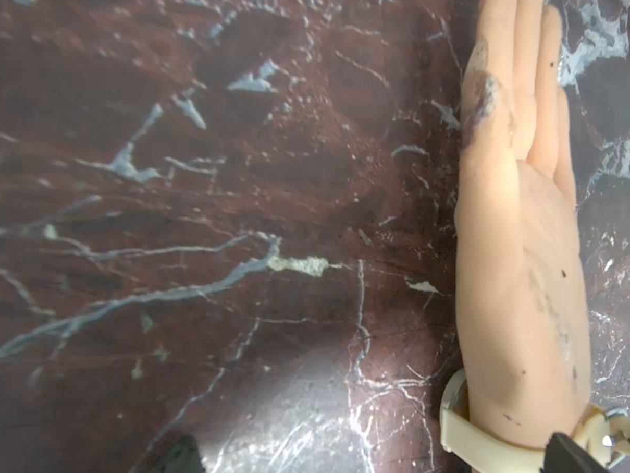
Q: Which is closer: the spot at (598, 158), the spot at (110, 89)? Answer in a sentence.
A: That's the spot at (110, 89).
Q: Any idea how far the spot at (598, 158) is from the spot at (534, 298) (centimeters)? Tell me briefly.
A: Around 13.7cm.
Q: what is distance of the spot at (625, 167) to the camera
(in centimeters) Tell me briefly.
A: Approximately 19.3cm.
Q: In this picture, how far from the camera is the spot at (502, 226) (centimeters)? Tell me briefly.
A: Depth: 10.7cm.
